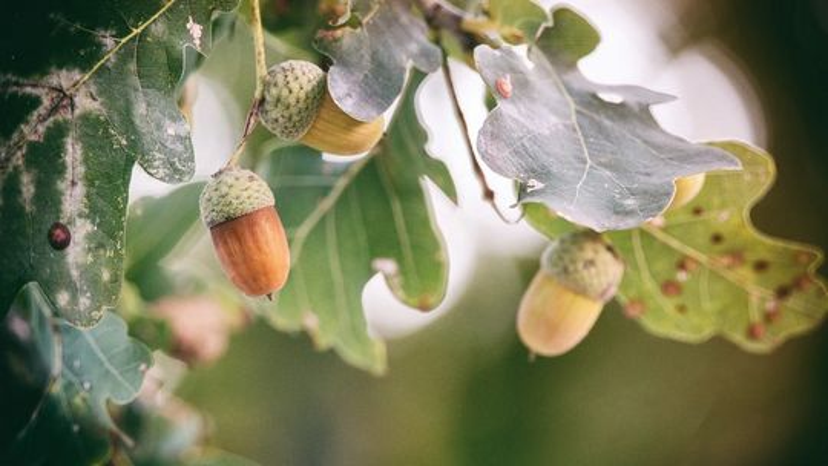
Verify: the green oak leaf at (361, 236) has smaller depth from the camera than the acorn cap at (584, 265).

no

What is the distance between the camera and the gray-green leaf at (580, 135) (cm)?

~28.6 centimetres

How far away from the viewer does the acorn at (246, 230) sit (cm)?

~28.2 centimetres

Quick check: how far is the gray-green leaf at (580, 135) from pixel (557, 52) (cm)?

~3.3 centimetres

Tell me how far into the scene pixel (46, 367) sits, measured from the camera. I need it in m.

~0.317 metres

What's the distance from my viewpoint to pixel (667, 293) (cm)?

~36.4 centimetres

